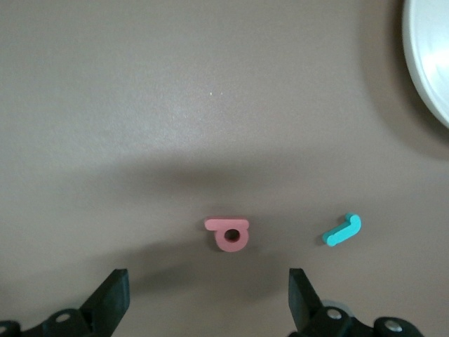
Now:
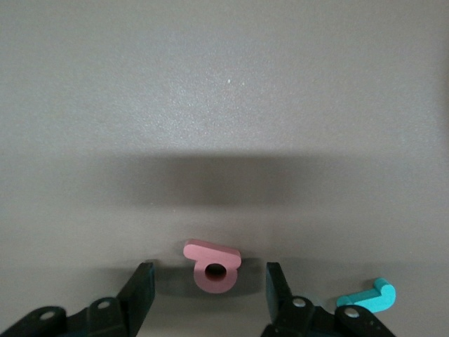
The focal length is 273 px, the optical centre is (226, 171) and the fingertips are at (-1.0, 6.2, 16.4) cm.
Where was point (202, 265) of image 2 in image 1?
[221, 233]
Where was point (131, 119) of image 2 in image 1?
[143, 137]
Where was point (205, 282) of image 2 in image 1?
[225, 244]
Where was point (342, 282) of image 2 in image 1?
[322, 222]
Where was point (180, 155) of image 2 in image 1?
[187, 156]
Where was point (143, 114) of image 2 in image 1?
[152, 131]
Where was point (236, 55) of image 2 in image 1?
[212, 73]
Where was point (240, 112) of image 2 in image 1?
[224, 115]
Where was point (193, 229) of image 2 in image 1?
[208, 209]
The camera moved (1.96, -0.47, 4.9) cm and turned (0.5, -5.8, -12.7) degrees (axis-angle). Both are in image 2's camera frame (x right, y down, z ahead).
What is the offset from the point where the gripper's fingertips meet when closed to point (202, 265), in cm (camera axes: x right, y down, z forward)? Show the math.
In image 1: (221, 233)
Lens distortion: small
With the camera's turn undone = (221, 233) rotated by (-0.5, 5.8, 12.7) degrees = (235, 236)
Disparity in x = 235 - 202 = 33 px
Pixels from centre = 235 - 226 = 9 px
Depth = (focal length * move right - pixels from centre * move ahead) / disparity = (273 * 1.96 - 9 * 4.9) / 33 = (535.08 - 44.1) / 33 = 490.98 / 33 = 14.9 cm
Right of the camera = (x - centre x) * depth / focal length = (202 - 226) * 14.9 / 273 = -1.3 cm
Down from the camera = (y - centre y) * depth / focal length = (265 - 171) * 14.9 / 273 = 5.1 cm
Offset = (right, down, depth) - fingertips = (-1.3, 5.1, 14.9) - (-1.0, 6.2, 16.4) = (-0.3, -1.1, -1.5) cm
Would closing now pinch that exact spot? maybe
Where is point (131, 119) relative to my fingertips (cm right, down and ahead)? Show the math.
In image 1: (143, 137)
Lens distortion: small
With the camera's turn undone = (143, 137) rotated by (-0.5, 5.8, 12.7) degrees = (181, 126)
Disparity in x = 181 - 131 = 50 px
Pixels from centre = 181 - 226 = -45 px
Depth = (focal length * move right - pixels from centre * move ahead) / disparity = (273 * 1.96 - (-45) * 4.9) / 50 = (535.08 - (-220.5)) / 50 = 755.58 / 50 = 15.1 cm
Right of the camera = (x - centre x) * depth / focal length = (131 - 226) * 15.1 / 273 = -5.3 cm
Down from the camera = (y - centre y) * depth / focal length = (119 - 171) * 15.1 / 273 = -2.9 cm
Offset = (right, down, depth) - fingertips = (-5.3, -2.9, 15.1) - (-1.0, 6.2, 16.4) = (-4.3, -9.1, -1.3) cm
Would closing now pinch that exact spot? no
